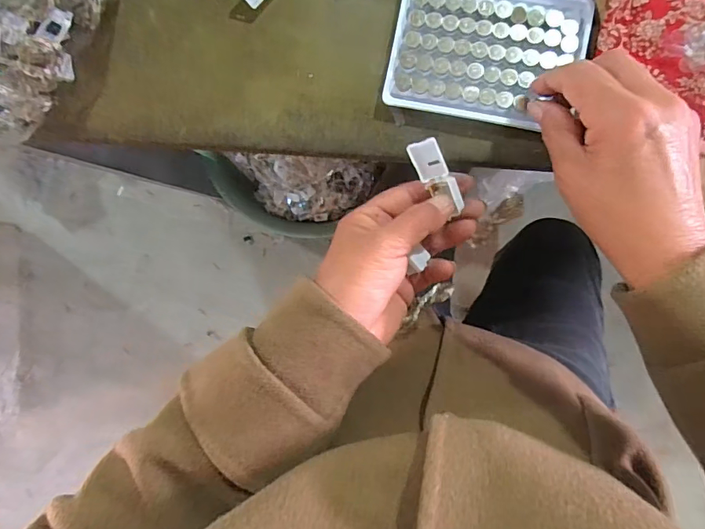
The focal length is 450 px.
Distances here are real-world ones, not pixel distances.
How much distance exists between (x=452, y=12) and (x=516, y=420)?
0.923 feet

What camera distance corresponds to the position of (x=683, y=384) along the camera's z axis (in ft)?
0.767

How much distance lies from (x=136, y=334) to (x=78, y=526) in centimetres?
94.2

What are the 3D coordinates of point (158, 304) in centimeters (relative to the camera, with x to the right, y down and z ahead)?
(-44.8, 9.1, 111.9)

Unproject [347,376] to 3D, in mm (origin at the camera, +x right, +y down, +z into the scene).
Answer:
(-2, 65, 270)

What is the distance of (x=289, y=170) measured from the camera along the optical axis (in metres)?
0.792

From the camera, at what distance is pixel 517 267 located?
61.7cm

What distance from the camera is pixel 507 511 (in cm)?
19.4

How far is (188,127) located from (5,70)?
0.349 feet

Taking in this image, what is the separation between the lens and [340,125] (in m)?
0.324

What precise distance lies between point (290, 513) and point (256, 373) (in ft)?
0.237

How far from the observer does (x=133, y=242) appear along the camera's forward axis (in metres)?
1.114

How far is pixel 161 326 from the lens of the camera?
3.674ft

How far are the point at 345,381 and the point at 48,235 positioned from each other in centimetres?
112.0

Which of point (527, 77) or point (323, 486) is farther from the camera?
point (527, 77)

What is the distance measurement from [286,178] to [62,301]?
67.7 cm

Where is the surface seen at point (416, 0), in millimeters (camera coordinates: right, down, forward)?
(44, -180, 297)

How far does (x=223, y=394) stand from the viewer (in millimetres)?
262

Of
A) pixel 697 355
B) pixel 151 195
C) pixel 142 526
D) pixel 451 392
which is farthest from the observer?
pixel 151 195

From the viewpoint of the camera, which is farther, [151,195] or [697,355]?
[151,195]

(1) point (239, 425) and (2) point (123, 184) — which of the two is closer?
(1) point (239, 425)

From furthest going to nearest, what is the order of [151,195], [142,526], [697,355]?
[151,195] → [142,526] → [697,355]

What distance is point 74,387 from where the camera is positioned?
45.26 inches
